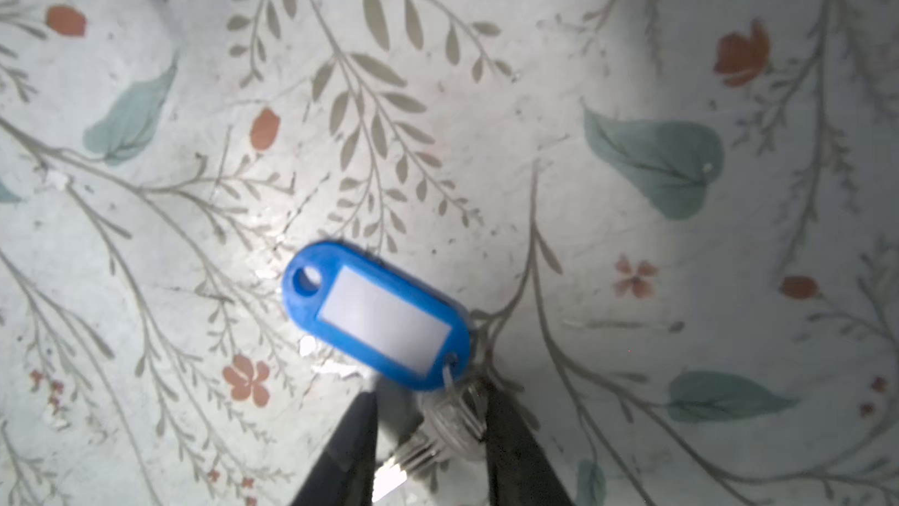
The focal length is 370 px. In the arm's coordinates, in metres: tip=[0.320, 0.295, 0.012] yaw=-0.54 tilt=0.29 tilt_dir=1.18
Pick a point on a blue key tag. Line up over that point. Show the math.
Blue key tag: at (354, 303)
Going straight down, the gripper lands at: (427, 413)
Error right in the picture ~ -0.018 m
Error up in the picture ~ 0.026 m
Picture right, in the arm's axes = (cos(yaw), sin(yaw)) = (cos(-0.54), sin(-0.54)) = (0.858, -0.514)
Picture up, in the arm's axes = (-sin(yaw), cos(yaw)) = (0.514, 0.858)
Move = error right * picture right + error up * picture up = -0.018 * (0.858, -0.514) + 0.026 * (0.514, 0.858) = (-0.002, 0.032) m
Target = tip + move = (0.320, 0.295) + (-0.002, 0.032) = (0.318, 0.327) m
Length of the move = sqrt((-0.002)**2 + 0.032**2) = 0.032 m
Lined up to begin with (within 0.02 m)? 0.032 >= 0.02, so no
